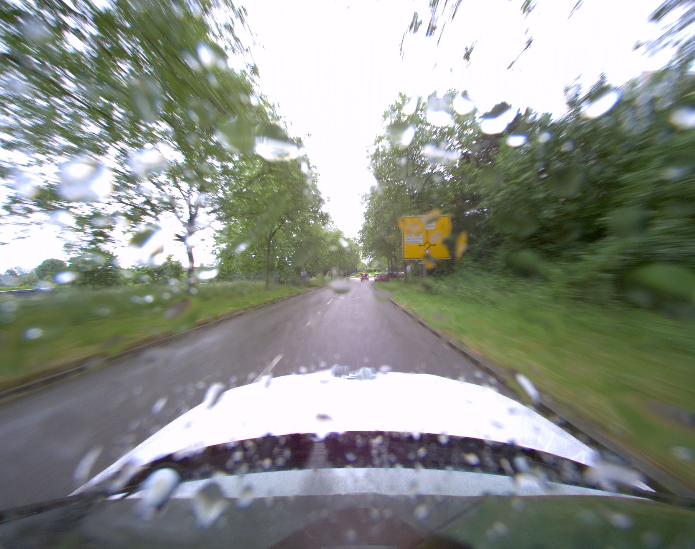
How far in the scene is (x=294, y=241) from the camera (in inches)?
1345

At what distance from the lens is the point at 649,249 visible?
6.11 metres

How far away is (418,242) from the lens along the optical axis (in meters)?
15.2

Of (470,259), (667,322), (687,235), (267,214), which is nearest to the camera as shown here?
(667,322)

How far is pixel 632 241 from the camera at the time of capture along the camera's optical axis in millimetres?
6435

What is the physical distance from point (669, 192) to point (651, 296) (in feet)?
12.7

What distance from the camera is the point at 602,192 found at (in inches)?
453

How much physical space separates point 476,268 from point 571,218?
610 cm

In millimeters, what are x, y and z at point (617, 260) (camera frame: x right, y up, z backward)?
(6582, 295, -6468)

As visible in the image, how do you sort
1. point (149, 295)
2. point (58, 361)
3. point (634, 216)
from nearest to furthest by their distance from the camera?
point (58, 361) < point (634, 216) < point (149, 295)

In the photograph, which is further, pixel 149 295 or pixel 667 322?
pixel 149 295

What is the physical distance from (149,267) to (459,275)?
4844 cm

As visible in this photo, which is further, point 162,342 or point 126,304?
point 126,304

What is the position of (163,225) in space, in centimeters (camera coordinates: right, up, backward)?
(-1089, 269, -1501)

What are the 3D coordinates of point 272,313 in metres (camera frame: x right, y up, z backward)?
(-3.40, -1.70, -11.11)

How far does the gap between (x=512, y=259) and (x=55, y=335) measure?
1439 cm

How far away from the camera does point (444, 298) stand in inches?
463

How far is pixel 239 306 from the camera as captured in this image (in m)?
11.6

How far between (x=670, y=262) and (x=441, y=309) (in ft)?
17.0

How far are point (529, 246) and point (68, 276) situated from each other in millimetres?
59885

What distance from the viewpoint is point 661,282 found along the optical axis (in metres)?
6.06

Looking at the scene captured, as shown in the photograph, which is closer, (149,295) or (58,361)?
(58,361)

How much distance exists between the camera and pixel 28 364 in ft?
14.0
